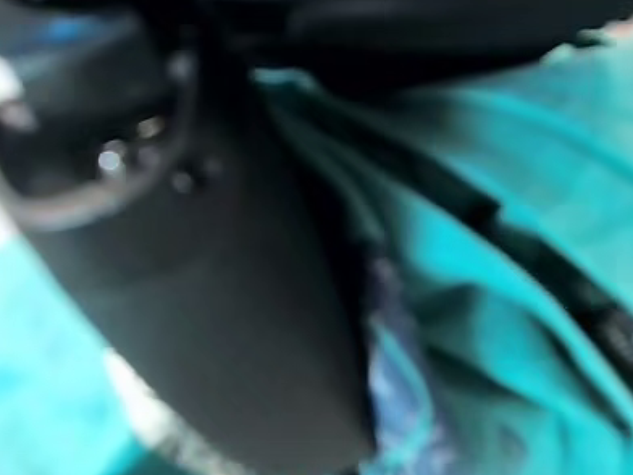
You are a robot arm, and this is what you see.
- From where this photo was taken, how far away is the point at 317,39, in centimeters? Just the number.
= 6.0
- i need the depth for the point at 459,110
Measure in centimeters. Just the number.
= 7.3
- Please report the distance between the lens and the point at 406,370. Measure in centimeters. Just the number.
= 6.6
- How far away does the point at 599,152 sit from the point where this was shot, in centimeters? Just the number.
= 7.0
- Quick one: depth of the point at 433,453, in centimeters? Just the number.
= 6.9
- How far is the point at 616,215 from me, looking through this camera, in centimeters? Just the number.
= 6.9
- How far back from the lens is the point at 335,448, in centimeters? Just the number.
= 7.6
